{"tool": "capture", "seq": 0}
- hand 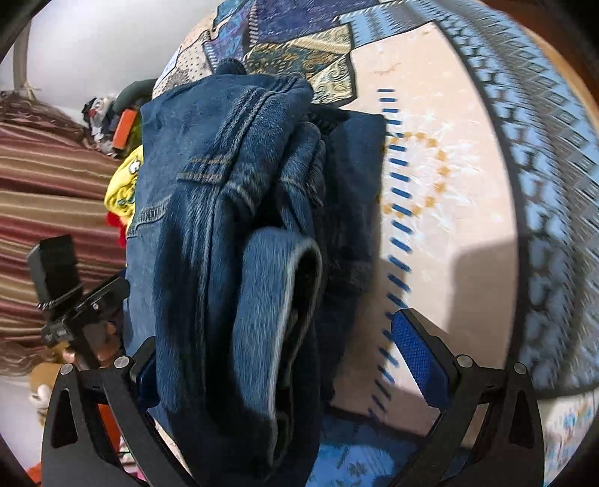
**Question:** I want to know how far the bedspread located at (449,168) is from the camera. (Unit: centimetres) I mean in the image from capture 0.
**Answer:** Approximately 9.5 centimetres.

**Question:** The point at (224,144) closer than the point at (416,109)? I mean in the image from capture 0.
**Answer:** Yes.

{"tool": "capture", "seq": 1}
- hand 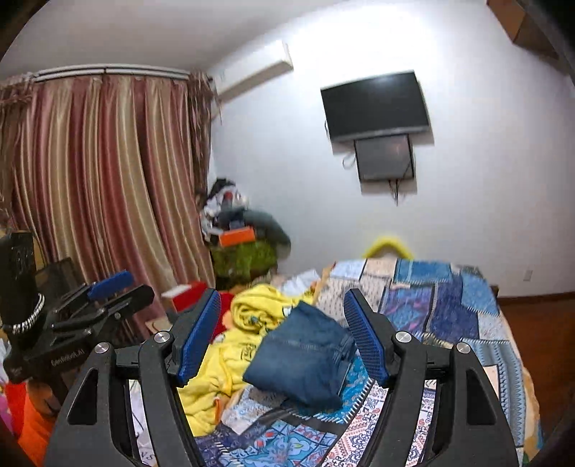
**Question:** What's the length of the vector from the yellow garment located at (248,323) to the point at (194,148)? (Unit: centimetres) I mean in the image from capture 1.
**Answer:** Approximately 192.6 centimetres.

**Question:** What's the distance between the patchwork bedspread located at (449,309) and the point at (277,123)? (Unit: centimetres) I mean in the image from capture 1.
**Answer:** Approximately 181.0 centimetres.

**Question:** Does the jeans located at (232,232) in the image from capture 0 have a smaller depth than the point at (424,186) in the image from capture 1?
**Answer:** Yes.

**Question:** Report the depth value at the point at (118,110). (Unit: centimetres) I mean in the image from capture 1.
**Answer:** Approximately 126.4 centimetres.

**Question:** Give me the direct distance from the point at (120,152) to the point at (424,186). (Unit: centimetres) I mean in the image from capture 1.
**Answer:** Approximately 229.7 centimetres.

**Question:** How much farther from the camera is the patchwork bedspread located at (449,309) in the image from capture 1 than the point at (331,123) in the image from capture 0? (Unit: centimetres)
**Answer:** 40.5 centimetres.

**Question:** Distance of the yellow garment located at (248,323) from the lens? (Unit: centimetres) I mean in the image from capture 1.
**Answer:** Approximately 69.1 centimetres.

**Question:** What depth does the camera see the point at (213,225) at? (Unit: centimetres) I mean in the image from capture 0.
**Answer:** Approximately 7.9 centimetres.

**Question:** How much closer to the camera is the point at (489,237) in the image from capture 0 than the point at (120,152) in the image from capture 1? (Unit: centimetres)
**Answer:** 127.1 centimetres.

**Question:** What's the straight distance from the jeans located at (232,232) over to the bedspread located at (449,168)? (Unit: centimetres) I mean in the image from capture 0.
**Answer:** Approximately 11.0 centimetres.

